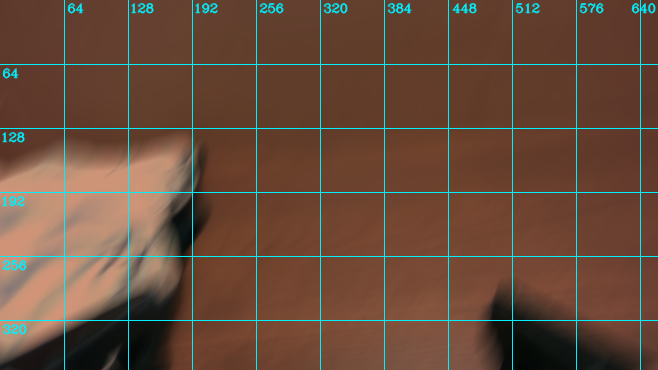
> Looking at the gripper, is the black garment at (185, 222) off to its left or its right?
Left
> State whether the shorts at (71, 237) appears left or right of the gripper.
Left
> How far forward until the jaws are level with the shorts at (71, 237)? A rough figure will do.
17 cm
